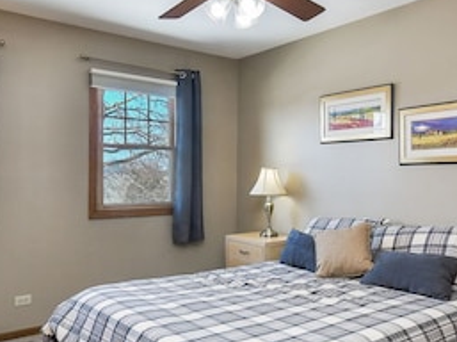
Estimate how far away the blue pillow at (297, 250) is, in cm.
365.3
